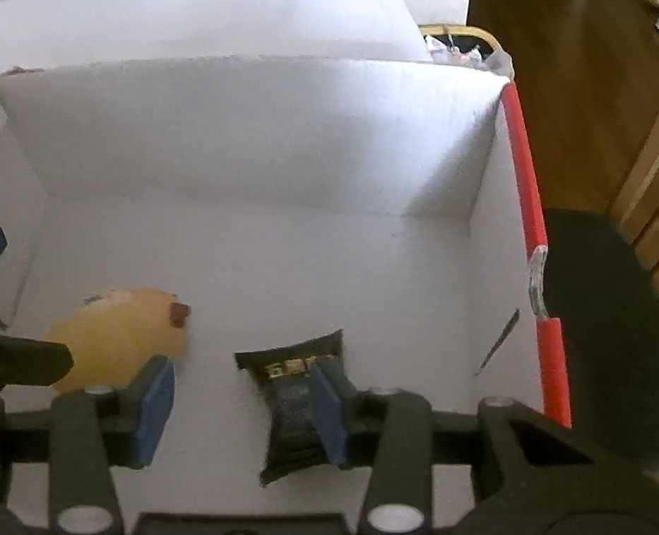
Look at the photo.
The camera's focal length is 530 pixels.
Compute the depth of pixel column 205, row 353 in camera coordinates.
I'd say 27.1 cm.
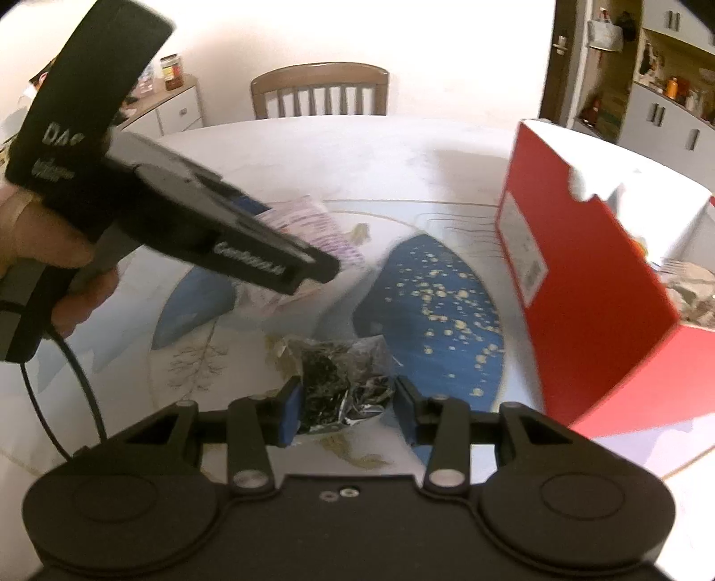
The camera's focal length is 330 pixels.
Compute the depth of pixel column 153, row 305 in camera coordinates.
I'd say 23.0 cm.
